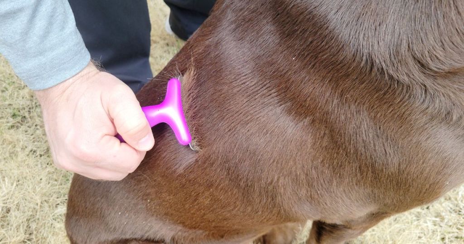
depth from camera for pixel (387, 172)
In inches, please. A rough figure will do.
20 in.
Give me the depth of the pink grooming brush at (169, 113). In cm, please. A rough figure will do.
49 cm.
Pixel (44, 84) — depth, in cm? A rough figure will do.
46 cm.
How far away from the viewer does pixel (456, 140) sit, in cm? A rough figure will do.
50 cm.
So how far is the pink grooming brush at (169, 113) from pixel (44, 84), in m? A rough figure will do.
0.12 m.
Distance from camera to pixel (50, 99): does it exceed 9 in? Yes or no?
Yes.
